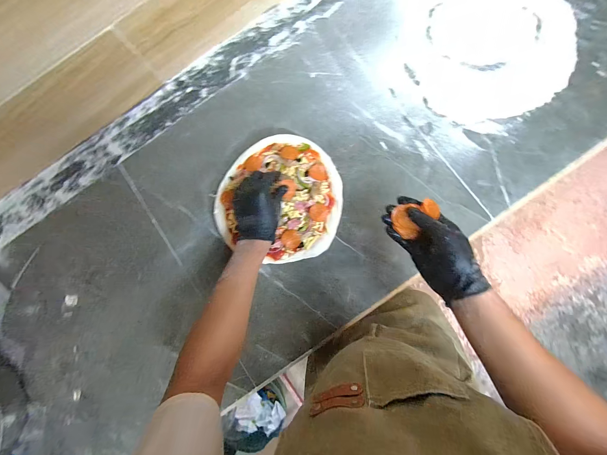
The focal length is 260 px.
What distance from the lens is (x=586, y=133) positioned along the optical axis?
542mm

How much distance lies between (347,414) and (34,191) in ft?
2.717

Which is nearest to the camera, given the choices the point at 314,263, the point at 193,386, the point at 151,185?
the point at 193,386

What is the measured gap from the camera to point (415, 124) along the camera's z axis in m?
0.573

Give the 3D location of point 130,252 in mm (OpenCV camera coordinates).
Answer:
(-395, 57, 594)

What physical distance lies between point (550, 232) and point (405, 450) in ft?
5.545

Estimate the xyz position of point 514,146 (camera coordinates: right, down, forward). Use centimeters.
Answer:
(44.1, -16.9, 54.7)

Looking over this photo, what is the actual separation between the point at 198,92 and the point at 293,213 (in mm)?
377

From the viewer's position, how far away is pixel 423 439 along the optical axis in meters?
0.231

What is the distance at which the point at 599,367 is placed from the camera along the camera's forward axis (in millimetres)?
1322

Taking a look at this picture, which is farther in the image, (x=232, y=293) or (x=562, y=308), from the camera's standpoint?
(x=562, y=308)

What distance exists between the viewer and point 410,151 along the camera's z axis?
565 millimetres

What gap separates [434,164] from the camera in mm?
558

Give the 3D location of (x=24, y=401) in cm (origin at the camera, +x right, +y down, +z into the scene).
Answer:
(-59.6, 37.2, 55.5)

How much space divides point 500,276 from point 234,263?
152.2cm

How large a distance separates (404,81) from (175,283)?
26.88 inches

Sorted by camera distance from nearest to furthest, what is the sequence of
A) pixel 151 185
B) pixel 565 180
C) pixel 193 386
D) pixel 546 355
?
pixel 546 355 < pixel 193 386 < pixel 151 185 < pixel 565 180

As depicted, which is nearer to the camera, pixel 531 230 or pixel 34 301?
pixel 34 301

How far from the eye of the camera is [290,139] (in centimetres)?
58.4

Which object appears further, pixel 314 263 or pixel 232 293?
pixel 314 263

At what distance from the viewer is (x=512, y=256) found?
138.8cm

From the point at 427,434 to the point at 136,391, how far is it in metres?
0.615

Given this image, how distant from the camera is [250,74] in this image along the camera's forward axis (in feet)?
2.014
